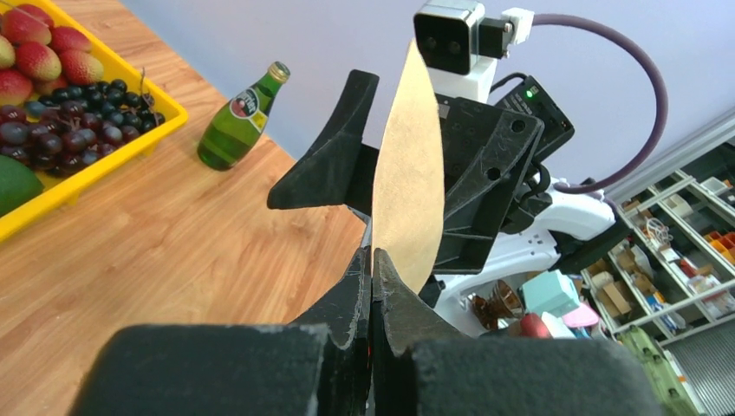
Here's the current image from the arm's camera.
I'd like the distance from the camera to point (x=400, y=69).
699 millimeters
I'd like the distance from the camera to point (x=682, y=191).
4098 millimeters
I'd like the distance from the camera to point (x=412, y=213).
146 millimeters
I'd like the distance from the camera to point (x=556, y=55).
636 millimeters
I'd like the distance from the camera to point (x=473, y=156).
242 millimeters
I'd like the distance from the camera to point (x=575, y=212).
445 millimeters
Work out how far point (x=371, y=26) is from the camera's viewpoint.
670 millimeters
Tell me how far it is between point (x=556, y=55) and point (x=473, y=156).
520 millimeters
